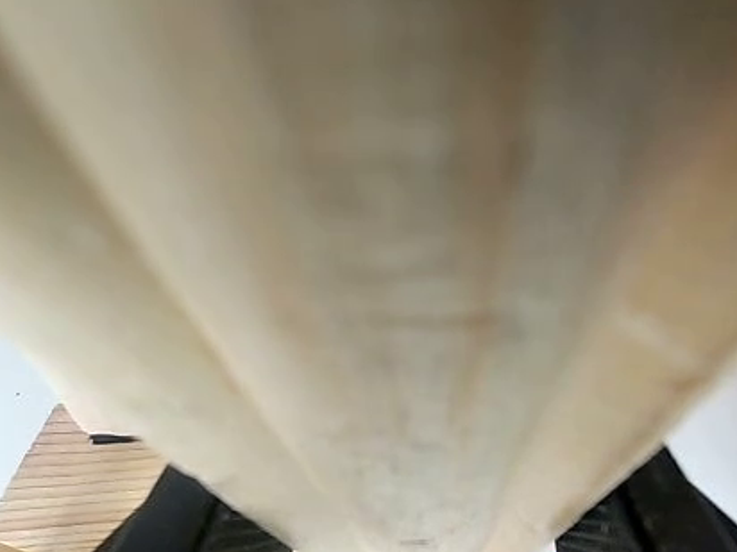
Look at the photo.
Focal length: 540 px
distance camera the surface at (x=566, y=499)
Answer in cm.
6.2 cm
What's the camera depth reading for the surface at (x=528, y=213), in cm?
4.2 cm
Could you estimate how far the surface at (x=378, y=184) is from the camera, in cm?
4.1 cm
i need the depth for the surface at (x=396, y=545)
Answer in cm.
6.7 cm
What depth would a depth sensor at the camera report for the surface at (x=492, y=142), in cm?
3.9 cm
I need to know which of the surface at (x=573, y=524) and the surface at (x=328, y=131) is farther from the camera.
the surface at (x=573, y=524)
